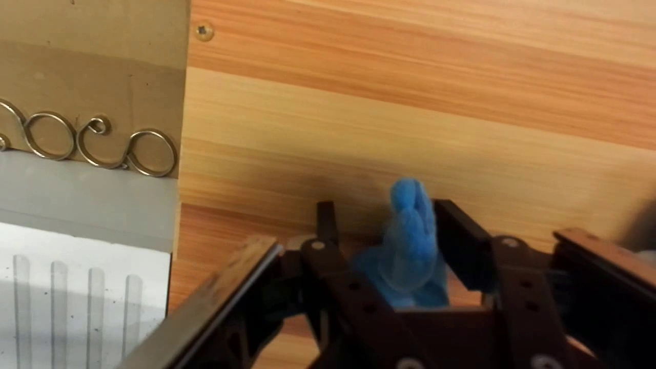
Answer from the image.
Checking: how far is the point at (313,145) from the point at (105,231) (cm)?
13.5cm
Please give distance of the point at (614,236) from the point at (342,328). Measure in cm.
15.6cm
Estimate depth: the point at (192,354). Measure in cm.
7.9cm
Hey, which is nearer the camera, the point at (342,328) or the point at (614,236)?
the point at (342,328)
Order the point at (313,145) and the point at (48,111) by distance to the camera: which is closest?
the point at (313,145)
